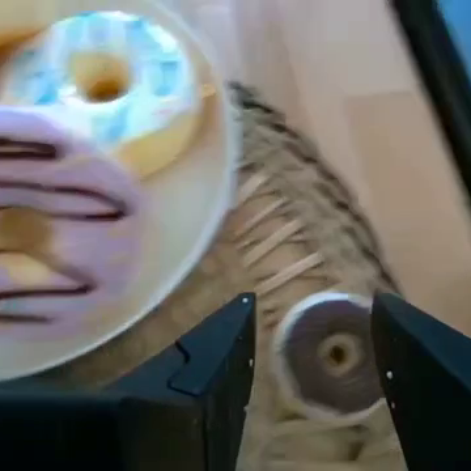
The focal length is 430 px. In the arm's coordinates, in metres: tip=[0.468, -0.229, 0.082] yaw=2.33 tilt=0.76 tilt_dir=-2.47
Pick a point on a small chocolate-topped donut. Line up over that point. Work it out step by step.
Small chocolate-topped donut: at (329, 356)
Where the gripper would land: (282, 347)
Offset right in the image ≈ 0.018 m
Offset up in the image ≈ -0.003 m
Image right, in the arm's axes = (cos(yaw), sin(yaw)) = (cos(2.33), sin(2.33)) = (-0.688, 0.725)
Image up, in the arm's axes = (-sin(yaw), cos(yaw)) = (-0.725, -0.688)
Move = offset right × image right + offset up × image up = 0.018 × (-0.688, 0.725) + (-0.003) × (-0.725, -0.688) = (-0.010, 0.015) m
Goal = tip + move = (0.468, -0.229) + (-0.010, 0.015) = (0.458, -0.214) m
Distance to move = √((-0.010)² + 0.015²) = 0.018 m
Lined up to begin with (within 0.02 m)? 0.018 < 0.02, so yes
